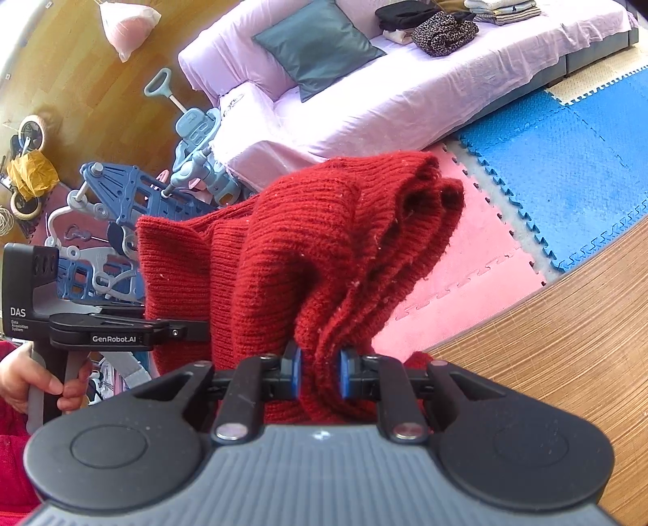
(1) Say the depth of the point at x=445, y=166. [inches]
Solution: 39.1 in
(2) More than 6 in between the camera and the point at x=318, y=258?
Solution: no
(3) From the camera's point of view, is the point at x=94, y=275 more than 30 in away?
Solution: yes
